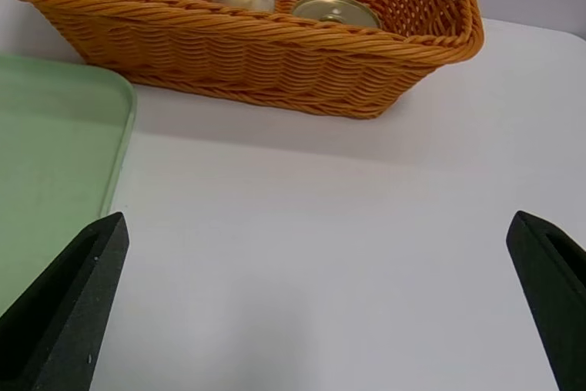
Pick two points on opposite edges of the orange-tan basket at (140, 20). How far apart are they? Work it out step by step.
True span ≈ 25.9 cm
Edges: (71, 43), (482, 43)
Apparent span = 482 − 71 = 411 px
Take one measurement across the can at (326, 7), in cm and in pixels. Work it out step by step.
True span ≈ 5.9 cm
Edges: (295, 3), (375, 14)
Apparent span = √((375 − 295)² + (14 − 3)²) = 81 px
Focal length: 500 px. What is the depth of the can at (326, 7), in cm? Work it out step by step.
Distance = focal length × true span ÷ apparent span = 500 × 5.9 ÷ 81 = 36.4 cm
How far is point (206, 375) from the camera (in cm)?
25.4
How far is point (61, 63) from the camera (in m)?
0.346
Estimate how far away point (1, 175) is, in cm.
30.3
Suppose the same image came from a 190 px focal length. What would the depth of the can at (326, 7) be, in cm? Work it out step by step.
Distance = focal length × true span ÷ apparent span = 190 × 5.9 ÷ 81 = 13.8 cm
